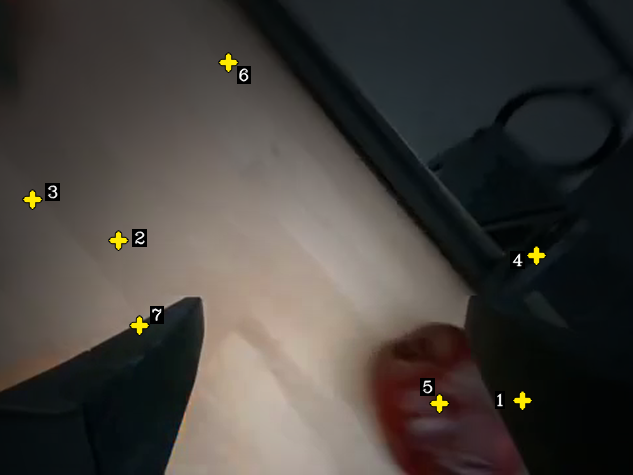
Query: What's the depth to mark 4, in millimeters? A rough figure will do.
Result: 246
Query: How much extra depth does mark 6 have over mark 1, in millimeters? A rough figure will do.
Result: 165
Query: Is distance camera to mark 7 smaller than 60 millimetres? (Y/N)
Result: N.
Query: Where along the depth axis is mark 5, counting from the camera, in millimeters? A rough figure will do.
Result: 222
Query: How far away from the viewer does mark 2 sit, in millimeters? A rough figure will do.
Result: 232
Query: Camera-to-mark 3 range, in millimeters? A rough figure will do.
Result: 225
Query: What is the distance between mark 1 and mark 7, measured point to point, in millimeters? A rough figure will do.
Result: 78
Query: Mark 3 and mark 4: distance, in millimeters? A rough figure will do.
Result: 282
